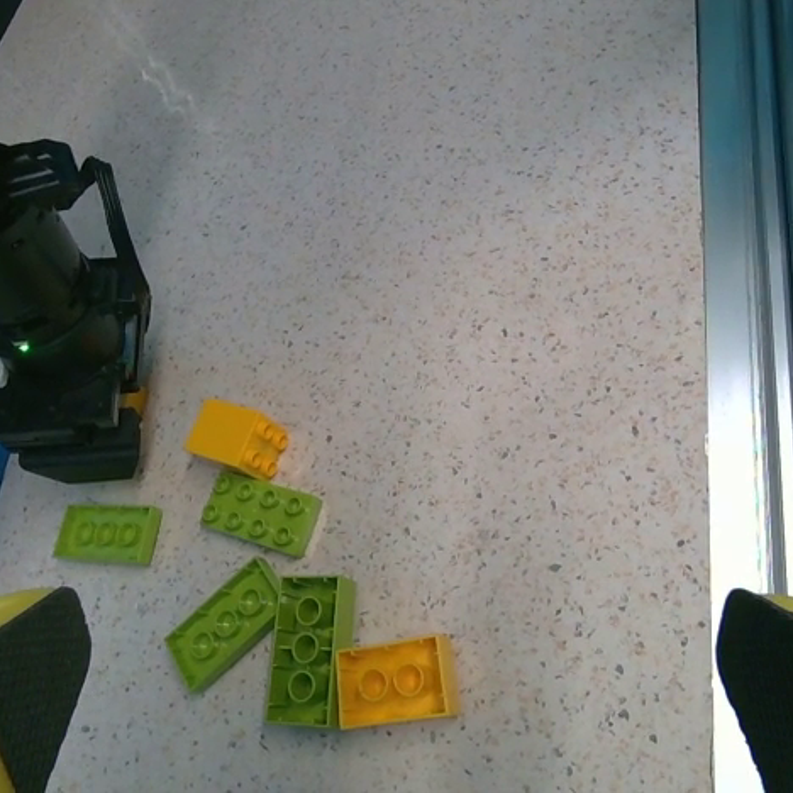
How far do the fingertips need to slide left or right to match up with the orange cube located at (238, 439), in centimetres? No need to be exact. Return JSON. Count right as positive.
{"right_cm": -9}
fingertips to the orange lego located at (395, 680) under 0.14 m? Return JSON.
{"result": false}
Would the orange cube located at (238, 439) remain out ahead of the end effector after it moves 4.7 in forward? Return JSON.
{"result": true}
